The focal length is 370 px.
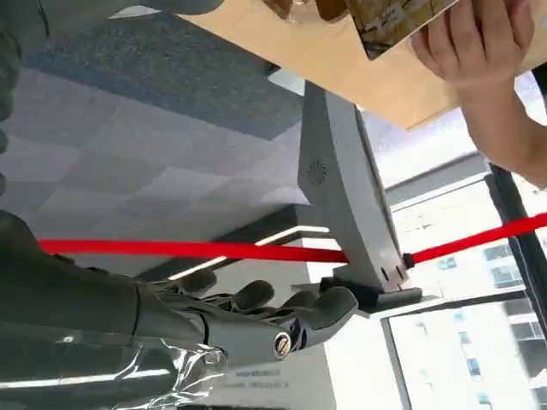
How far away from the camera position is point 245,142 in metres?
2.173

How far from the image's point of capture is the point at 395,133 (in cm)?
254.1

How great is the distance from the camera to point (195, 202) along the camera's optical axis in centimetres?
297.3

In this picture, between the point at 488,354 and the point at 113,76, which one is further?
the point at 488,354

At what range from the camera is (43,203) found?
2397mm

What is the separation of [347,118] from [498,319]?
2770 millimetres

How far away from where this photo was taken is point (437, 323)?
363.8 cm

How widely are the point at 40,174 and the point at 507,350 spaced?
12.468 ft

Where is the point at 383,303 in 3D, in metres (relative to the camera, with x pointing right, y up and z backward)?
(0.331, -0.299, -1.133)

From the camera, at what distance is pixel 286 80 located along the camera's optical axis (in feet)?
5.350

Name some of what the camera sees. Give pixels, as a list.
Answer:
- card (397, 20)

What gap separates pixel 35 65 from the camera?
1311 millimetres

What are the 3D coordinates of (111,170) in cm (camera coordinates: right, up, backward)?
(-97.2, 20.8, -216.8)

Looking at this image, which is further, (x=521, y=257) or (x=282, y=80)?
(x=521, y=257)

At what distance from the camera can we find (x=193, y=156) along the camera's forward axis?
2209 millimetres

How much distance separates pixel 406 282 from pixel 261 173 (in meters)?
1.563

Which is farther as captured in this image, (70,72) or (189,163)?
(189,163)

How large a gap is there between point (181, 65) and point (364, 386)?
10.139 feet
